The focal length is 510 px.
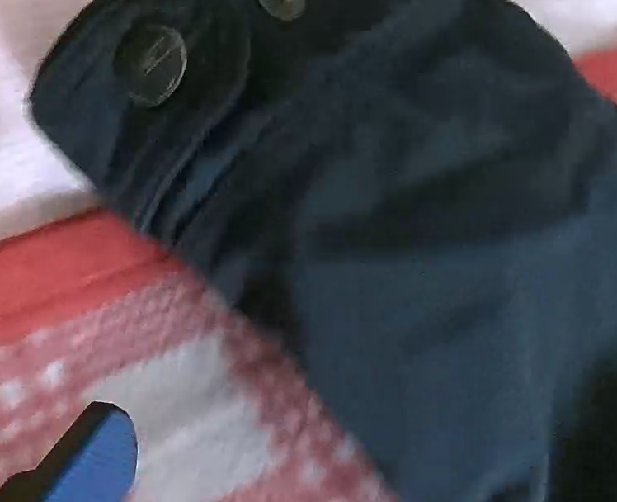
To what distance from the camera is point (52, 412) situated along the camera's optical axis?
0.139m

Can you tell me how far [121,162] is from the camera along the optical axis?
140 millimetres

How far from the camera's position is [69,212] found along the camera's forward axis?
158 millimetres

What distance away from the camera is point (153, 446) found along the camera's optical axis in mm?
147

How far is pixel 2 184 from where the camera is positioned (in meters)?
0.151

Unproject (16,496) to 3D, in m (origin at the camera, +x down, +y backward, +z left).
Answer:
(0.039, -0.071, 0.049)

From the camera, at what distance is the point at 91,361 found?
148 millimetres

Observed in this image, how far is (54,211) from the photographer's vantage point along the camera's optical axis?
0.156 m

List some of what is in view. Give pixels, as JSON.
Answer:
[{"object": "buttoned cuff", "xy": [151, 55]}, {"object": "navy sleeve", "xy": [399, 189]}]

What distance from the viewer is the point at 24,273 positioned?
0.477ft
